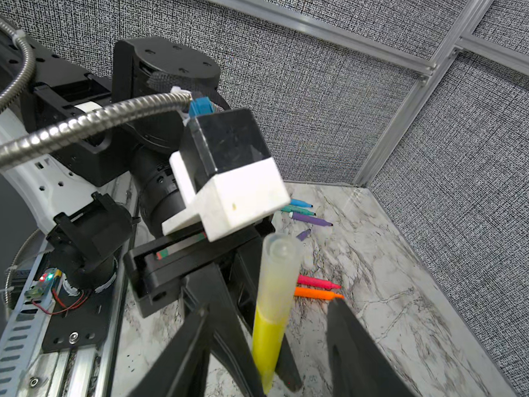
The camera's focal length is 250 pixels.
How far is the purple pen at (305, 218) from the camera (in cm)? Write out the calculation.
Actual size: about 11.8 cm
Opposite edges: (290, 215), (332, 225)
Apparent size = sqrt((332 - 290)^2 + (225 - 215)^2) = 43 px
Distance from the camera = focal length * actual size / apparent size = 250 * 11.8 / 43 = 68.6 cm
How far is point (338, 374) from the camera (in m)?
0.08
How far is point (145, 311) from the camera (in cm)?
16.1
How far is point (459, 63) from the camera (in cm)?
69.4
